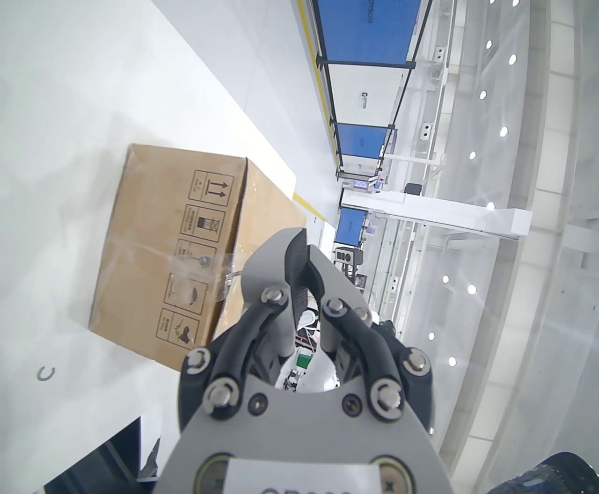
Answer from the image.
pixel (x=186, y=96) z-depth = 0.32 m
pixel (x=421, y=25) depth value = 1.94 m
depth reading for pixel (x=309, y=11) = 2.07 m
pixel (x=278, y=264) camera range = 0.10 m
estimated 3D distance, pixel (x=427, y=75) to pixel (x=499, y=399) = 7.33 m
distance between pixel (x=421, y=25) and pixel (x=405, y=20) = 0.19 m
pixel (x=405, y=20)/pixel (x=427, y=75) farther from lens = Pixel (x=427, y=75)
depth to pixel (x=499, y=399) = 4.28 m
